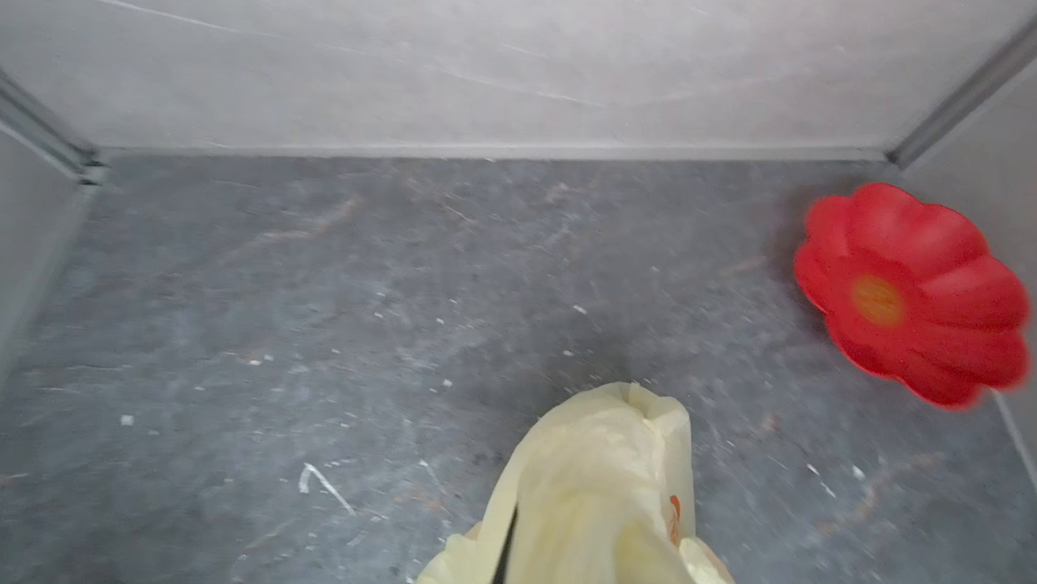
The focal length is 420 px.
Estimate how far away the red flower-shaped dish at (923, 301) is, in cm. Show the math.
Actual size ≈ 22.2 cm
Edge pixels: (877, 375), (957, 212)
Size in pixels = sqrt((957 - 877)^2 + (375 - 212)^2) = 182 px
Distance from the camera = focal length * actual size / size in pixels = 420 * 22.2 / 182 = 51.2 cm
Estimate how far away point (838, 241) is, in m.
0.536
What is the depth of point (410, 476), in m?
0.426
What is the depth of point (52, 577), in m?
0.384
